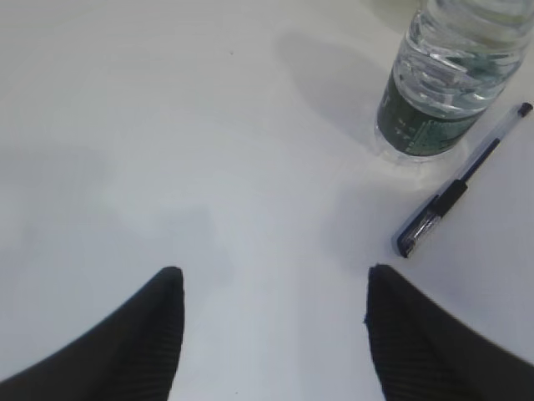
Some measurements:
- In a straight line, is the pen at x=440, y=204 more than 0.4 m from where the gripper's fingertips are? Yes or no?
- No.
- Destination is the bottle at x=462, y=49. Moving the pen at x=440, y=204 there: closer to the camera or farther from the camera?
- Closer.
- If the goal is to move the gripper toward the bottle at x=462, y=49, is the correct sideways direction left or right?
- Right.
